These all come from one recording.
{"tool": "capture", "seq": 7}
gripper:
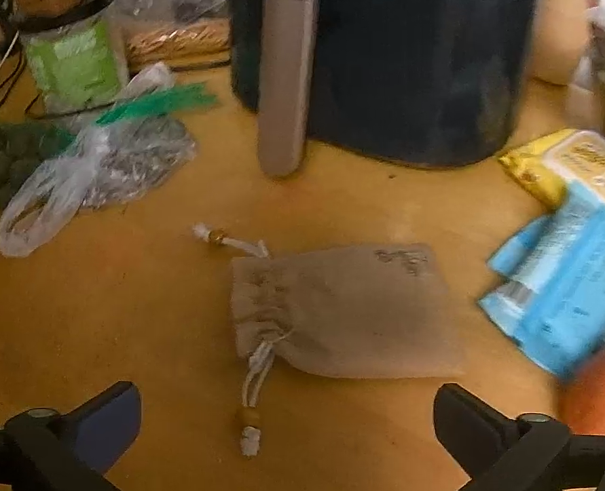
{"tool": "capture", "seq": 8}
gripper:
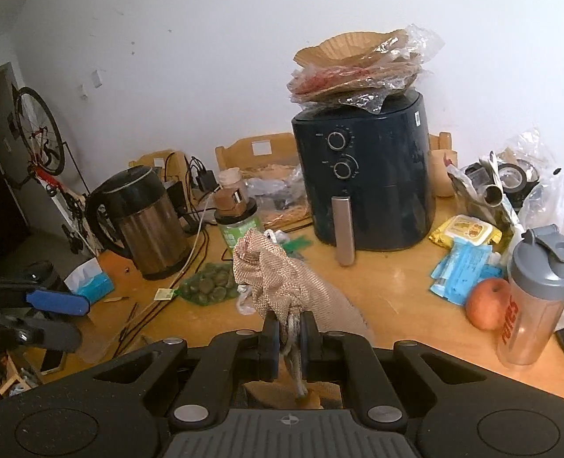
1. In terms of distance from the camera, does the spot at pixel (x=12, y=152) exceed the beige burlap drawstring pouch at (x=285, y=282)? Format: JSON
{"answer": true}
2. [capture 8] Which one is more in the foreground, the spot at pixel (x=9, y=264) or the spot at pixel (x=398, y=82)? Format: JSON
{"answer": "spot at pixel (x=398, y=82)"}
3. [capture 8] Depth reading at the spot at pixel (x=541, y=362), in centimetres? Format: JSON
{"answer_cm": 31.4}
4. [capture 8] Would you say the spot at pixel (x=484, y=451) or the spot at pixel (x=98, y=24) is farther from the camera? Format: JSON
{"answer": "spot at pixel (x=98, y=24)"}
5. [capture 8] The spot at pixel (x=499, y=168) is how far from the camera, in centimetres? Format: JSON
{"answer_cm": 50.2}
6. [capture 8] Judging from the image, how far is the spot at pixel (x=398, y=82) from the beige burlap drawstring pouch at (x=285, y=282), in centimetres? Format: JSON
{"answer_cm": 41.0}
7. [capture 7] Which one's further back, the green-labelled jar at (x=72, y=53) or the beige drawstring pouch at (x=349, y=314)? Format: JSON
{"answer": "green-labelled jar"}
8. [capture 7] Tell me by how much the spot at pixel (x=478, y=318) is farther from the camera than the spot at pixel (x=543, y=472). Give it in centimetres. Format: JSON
{"answer_cm": 21.0}
